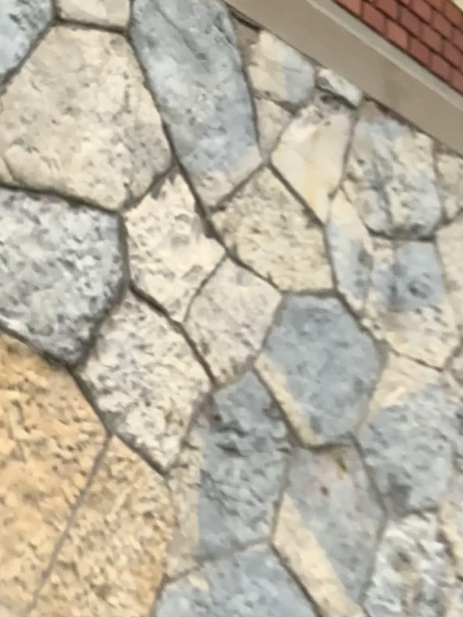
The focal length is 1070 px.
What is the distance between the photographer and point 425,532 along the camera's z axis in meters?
2.80

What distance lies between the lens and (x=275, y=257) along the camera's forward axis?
7.99 feet

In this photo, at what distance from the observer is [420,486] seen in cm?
281

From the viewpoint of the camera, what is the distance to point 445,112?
3128mm

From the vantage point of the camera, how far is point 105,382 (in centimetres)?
197

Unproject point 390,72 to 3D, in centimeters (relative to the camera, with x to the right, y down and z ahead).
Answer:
(44, -65, 295)

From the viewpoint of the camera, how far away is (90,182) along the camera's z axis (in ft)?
6.51

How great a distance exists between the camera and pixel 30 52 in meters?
1.88

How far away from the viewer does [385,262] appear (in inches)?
111

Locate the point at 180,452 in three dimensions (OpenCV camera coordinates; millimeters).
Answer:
(-99, 276, 2100)

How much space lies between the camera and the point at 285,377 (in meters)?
2.44

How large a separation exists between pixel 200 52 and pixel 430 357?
1.11m

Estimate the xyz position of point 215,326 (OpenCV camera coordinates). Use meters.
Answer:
(-0.03, 0.04, 2.23)
